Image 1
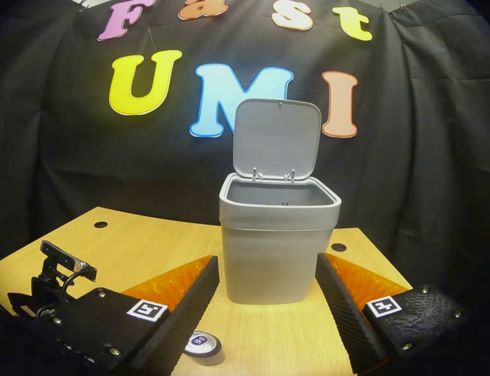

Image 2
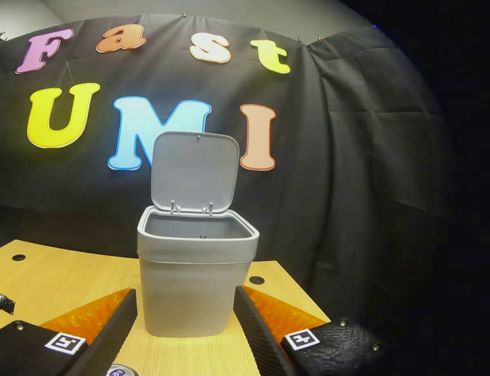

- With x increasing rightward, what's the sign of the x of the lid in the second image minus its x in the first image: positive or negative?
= negative
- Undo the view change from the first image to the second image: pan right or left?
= left
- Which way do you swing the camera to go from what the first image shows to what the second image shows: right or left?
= right
